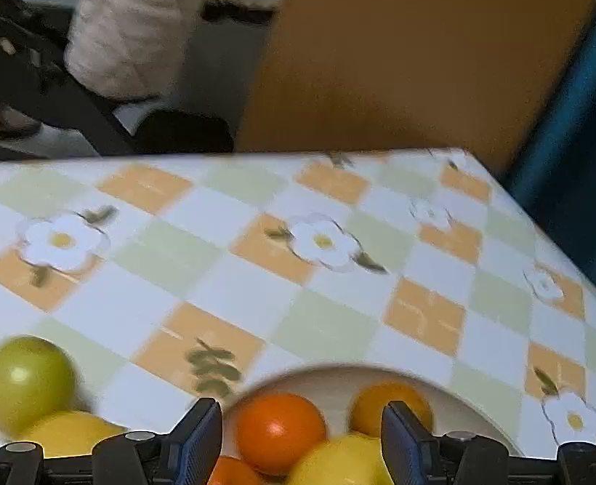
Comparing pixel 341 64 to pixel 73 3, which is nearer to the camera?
pixel 341 64

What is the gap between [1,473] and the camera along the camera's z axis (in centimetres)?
8.2

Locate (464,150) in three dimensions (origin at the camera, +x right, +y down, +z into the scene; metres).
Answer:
(0.193, -0.109, 0.607)

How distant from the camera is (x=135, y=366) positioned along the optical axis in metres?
0.27

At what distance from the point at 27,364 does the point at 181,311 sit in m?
0.11

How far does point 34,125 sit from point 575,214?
1166 millimetres

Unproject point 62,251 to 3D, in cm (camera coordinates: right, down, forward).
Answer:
(-14.5, 0.4, 31.0)

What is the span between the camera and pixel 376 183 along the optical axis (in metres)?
0.47

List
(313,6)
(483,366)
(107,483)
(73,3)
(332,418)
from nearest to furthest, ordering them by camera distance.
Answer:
(107,483) < (332,418) < (483,366) < (313,6) < (73,3)

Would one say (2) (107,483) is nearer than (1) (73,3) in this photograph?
Yes

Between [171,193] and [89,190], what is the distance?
6.0 centimetres

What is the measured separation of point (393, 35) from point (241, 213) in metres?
0.28

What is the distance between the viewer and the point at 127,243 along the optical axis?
332mm

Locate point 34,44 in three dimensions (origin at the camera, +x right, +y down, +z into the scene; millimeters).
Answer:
(-383, -295, 689)

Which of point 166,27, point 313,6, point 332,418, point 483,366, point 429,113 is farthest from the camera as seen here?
point 166,27

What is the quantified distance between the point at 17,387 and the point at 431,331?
256 millimetres

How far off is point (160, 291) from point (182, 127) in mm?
942

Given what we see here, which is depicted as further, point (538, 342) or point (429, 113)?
point (429, 113)

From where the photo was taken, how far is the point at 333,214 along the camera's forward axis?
0.42 meters

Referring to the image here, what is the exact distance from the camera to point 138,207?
1.184 feet

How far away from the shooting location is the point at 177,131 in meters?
1.18

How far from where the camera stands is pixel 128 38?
64.2 cm

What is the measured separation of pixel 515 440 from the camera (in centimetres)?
29.8
